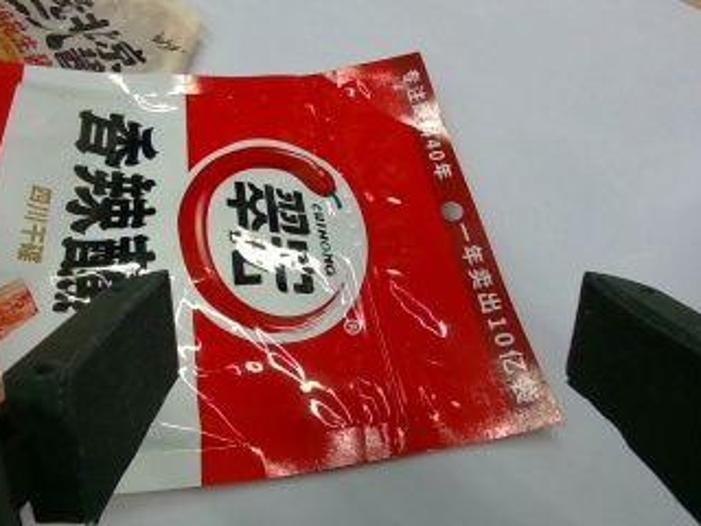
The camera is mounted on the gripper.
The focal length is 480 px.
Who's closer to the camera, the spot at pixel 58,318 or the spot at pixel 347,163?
the spot at pixel 58,318
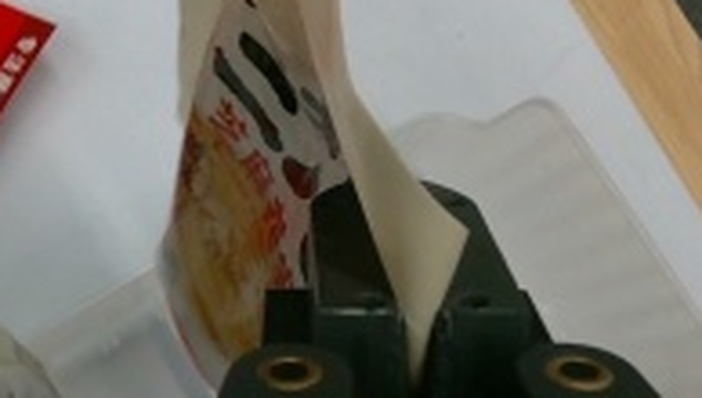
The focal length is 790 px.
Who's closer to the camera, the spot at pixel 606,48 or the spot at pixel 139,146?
the spot at pixel 139,146
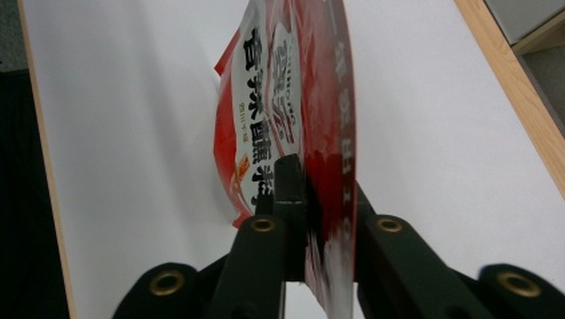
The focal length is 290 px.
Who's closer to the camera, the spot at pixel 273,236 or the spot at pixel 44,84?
the spot at pixel 273,236
